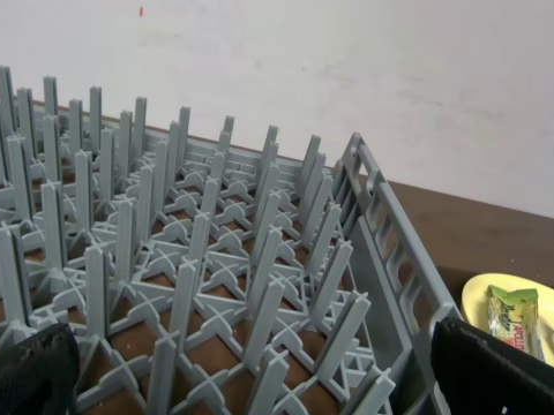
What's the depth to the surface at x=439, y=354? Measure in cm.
9.0 centimetres.

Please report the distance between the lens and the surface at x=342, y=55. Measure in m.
0.546 metres.

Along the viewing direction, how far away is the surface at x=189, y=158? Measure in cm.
50.3 centimetres.

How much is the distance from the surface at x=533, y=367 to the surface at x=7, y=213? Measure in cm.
38.9 centimetres.

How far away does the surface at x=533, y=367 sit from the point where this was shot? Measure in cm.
7.0 centimetres.

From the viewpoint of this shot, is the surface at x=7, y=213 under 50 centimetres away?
Yes.

